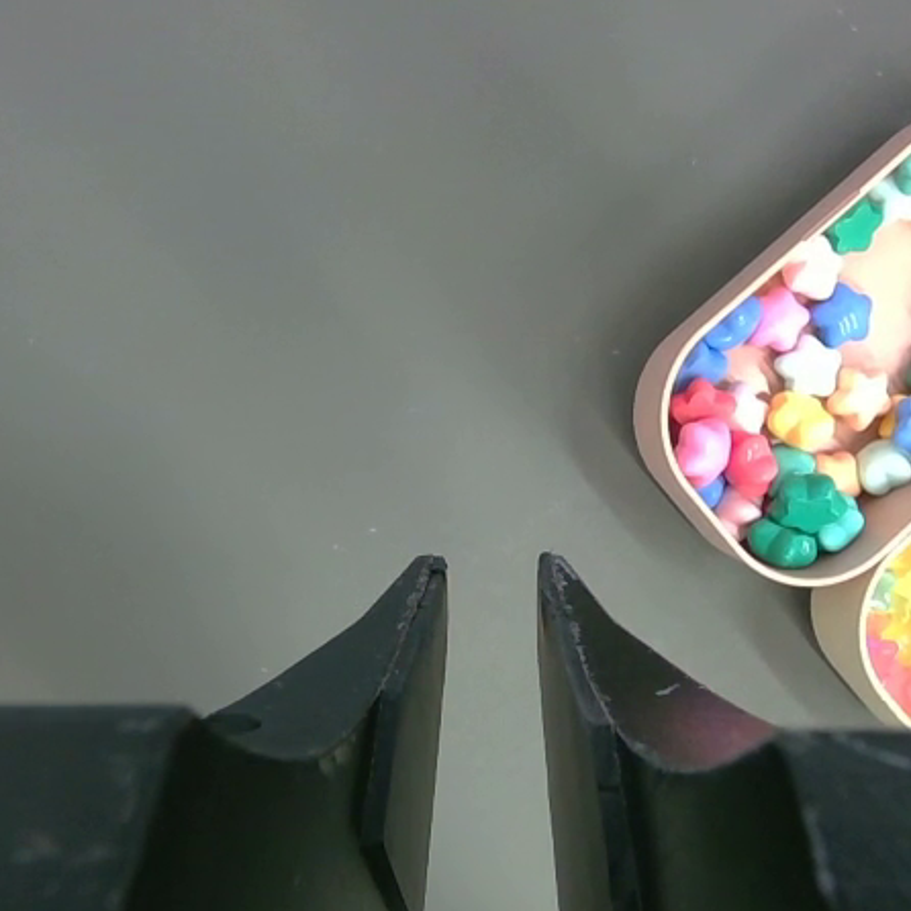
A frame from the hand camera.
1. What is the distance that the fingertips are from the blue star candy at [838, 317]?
205 mm.
